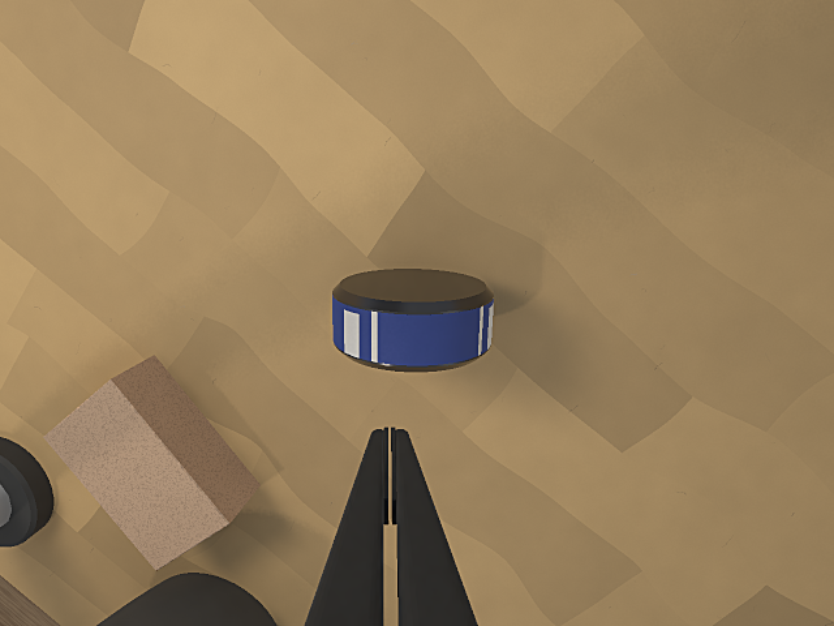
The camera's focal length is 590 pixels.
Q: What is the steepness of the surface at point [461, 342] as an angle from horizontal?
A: 45°
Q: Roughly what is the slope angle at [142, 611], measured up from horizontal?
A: 78°
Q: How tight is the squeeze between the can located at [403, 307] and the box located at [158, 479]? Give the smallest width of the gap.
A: 14.0 cm
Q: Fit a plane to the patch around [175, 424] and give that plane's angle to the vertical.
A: 0°
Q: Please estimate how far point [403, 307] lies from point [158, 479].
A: 21.8 cm
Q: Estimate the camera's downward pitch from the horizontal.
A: 71°
